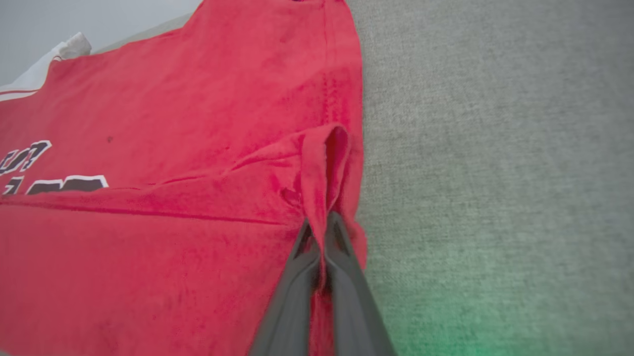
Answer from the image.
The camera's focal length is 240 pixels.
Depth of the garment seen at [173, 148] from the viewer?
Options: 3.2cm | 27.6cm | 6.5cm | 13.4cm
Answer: 13.4cm
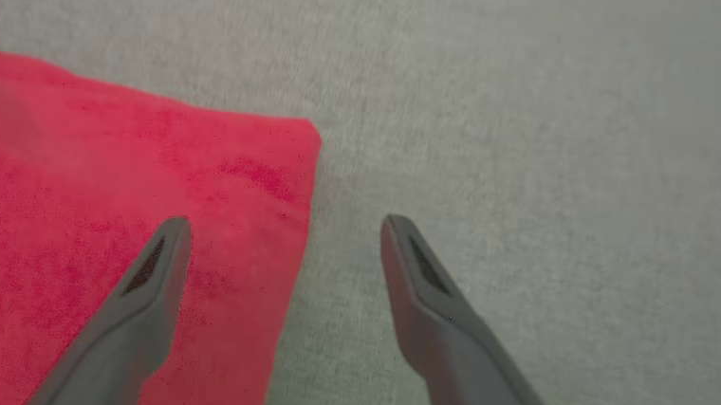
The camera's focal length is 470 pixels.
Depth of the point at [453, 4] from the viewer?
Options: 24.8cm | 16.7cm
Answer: 24.8cm
